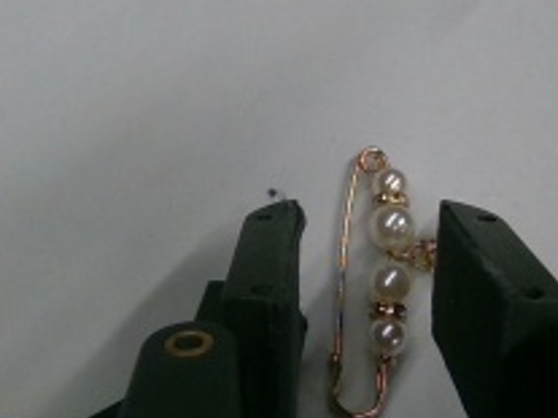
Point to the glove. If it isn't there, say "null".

null

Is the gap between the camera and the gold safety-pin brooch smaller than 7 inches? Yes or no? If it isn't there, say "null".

yes

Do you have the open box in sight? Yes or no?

no

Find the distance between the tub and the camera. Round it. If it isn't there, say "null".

null

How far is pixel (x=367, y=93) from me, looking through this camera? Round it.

6 inches

